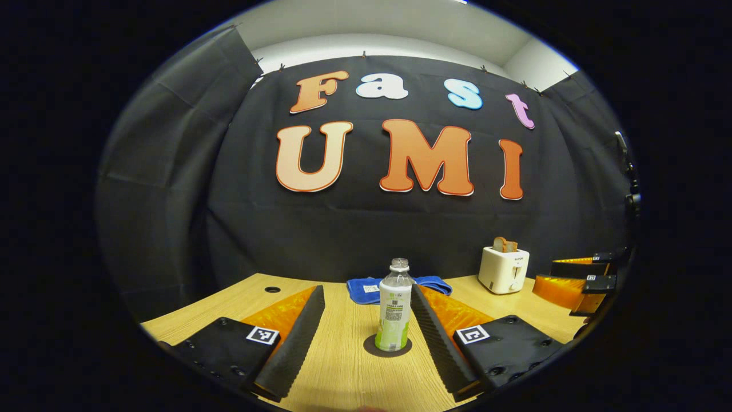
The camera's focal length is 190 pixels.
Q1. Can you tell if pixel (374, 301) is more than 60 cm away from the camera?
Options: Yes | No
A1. No

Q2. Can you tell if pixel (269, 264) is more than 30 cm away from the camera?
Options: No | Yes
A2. Yes

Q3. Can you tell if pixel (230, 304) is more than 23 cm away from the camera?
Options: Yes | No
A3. Yes

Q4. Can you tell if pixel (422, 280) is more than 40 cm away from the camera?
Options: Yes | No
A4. Yes

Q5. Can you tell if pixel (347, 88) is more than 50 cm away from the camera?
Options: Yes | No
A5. Yes

